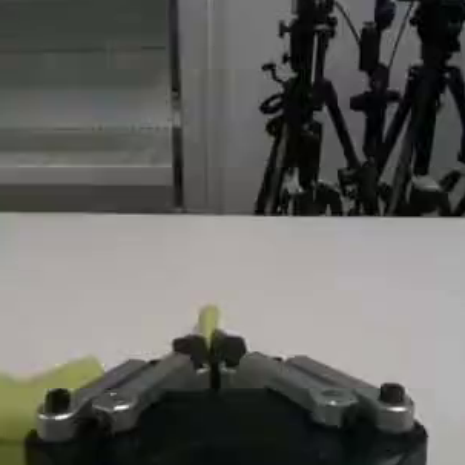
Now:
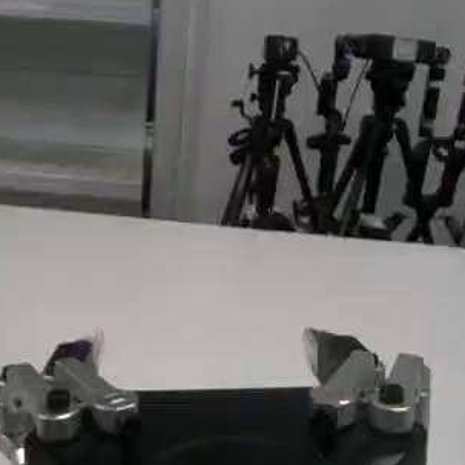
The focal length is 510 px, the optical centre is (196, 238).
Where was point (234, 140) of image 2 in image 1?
[265, 107]
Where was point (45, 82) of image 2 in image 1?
[58, 64]
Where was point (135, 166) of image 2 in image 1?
[164, 147]
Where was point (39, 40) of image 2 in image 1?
[47, 19]
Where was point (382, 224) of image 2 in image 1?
[438, 186]
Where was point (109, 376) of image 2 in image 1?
hidden
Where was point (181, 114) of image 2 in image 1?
[206, 84]
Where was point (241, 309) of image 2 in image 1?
[326, 329]
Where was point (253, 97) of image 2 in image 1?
[286, 58]
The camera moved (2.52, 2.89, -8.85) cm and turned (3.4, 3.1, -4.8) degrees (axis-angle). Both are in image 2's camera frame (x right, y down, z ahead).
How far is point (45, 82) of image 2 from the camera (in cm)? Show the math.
Match in image 1: (58, 64)
Lens distortion: small
Without the rotation = (58, 64) rotated by (-3.4, -3.1, 4.8) degrees = (45, 83)
Parallax in y = 83 - 82 = 1 px, too small to triangulate
Depth by eye: about 142.0 cm
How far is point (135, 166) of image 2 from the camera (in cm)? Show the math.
Match in image 1: (164, 147)
Lens distortion: small
Without the rotation = (164, 147) rotated by (-3.4, -3.1, 4.8) degrees = (143, 174)
Parallax in x = 143 - 135 = 8 px, too small to triangulate
Depth by eye: about 126.7 cm
